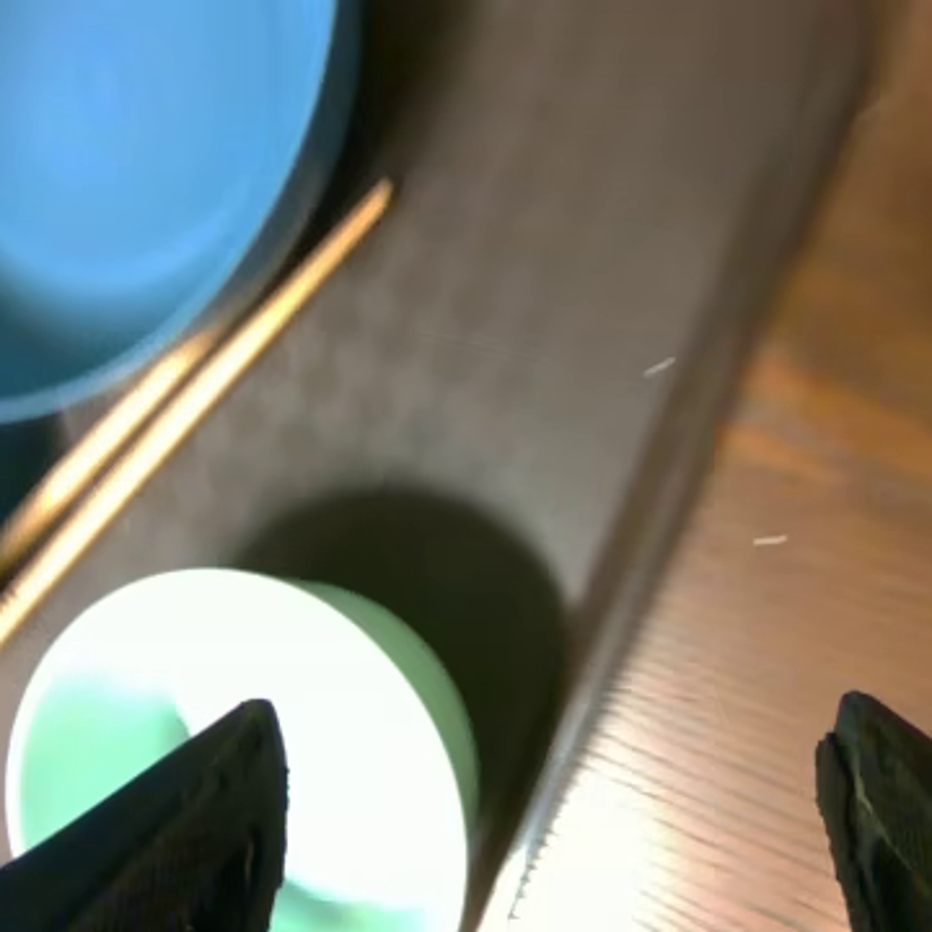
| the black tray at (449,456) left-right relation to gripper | left |
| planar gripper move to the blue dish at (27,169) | 161mm to the left; 46mm up |
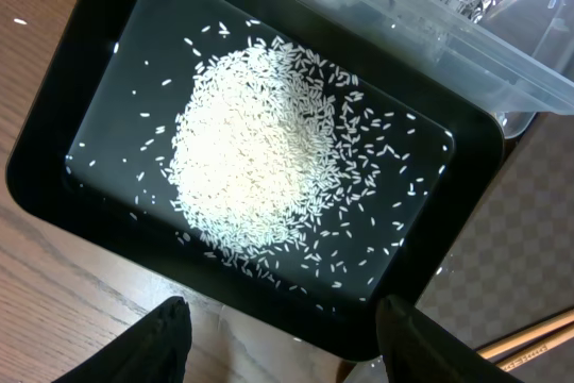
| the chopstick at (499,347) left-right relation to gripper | right |
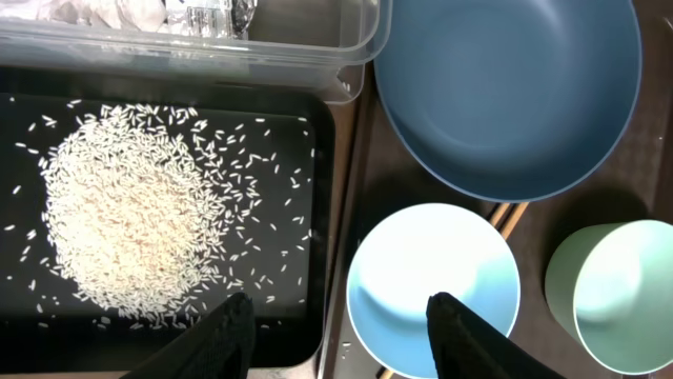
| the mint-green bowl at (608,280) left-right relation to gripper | right |
